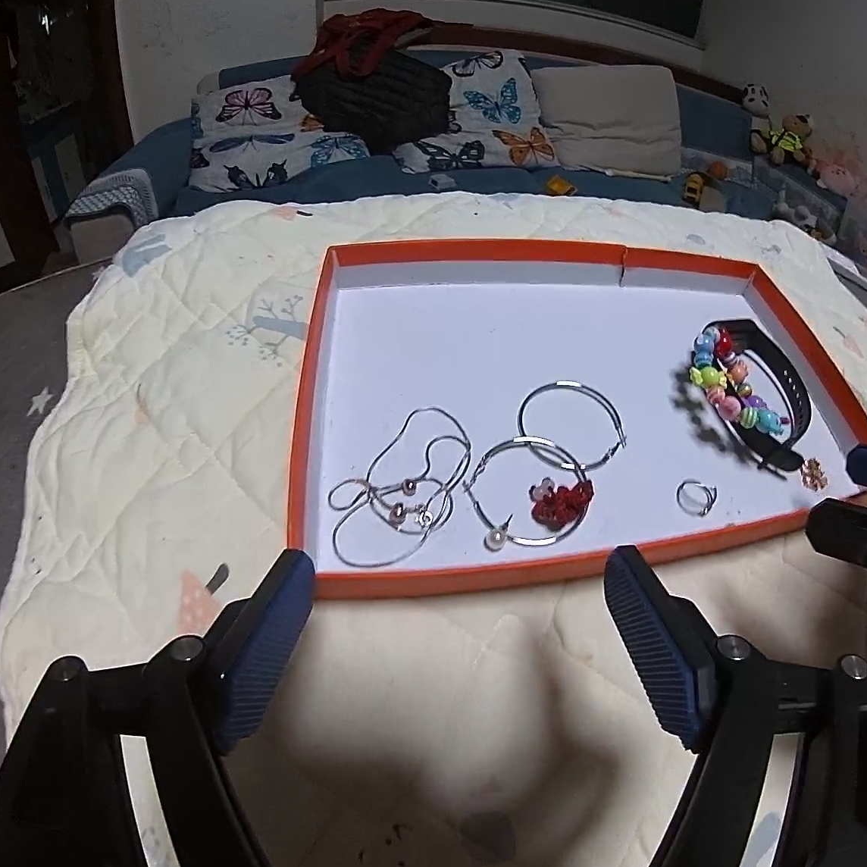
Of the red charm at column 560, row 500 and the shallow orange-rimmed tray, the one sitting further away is the red charm.
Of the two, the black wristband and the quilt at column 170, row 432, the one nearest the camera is the quilt.
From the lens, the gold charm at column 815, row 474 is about 0.200 metres away.
